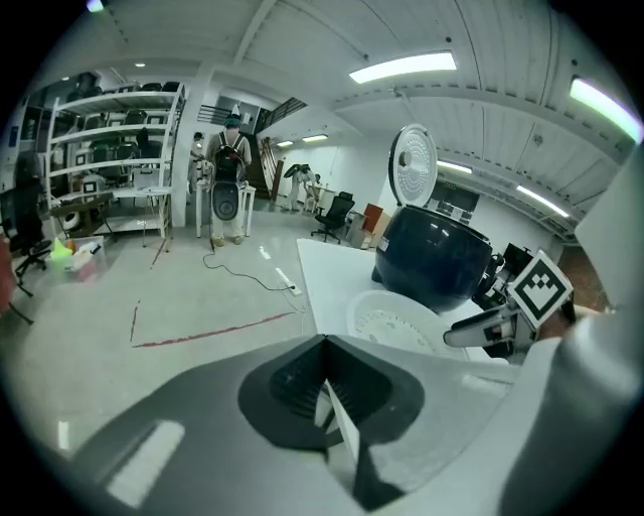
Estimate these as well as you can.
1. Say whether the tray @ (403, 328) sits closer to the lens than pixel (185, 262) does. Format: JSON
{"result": true}
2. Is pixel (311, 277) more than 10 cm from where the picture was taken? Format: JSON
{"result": true}
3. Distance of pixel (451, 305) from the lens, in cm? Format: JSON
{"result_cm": 27.2}
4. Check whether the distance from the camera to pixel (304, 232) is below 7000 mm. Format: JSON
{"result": true}
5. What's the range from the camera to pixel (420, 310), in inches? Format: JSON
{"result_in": 10.2}
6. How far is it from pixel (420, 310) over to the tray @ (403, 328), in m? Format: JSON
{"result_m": 0.050}
